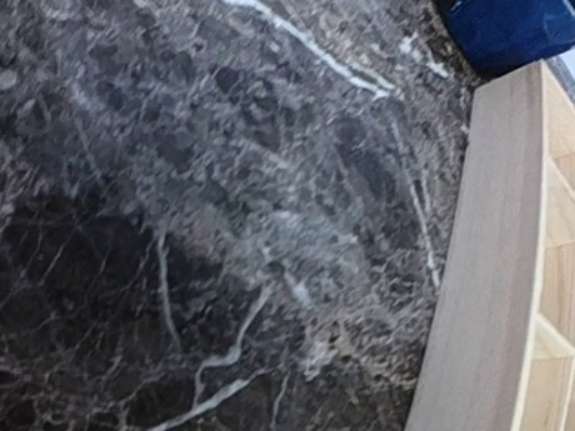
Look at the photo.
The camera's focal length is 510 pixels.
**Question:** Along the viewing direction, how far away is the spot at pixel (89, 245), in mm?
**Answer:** around 145 mm

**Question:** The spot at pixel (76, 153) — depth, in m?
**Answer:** around 0.149 m

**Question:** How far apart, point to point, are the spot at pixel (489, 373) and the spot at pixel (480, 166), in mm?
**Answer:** around 124 mm

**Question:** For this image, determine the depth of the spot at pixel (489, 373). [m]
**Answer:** around 0.189 m

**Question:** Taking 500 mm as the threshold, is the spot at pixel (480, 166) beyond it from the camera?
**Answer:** nope

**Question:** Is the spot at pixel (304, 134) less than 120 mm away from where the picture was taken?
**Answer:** nope

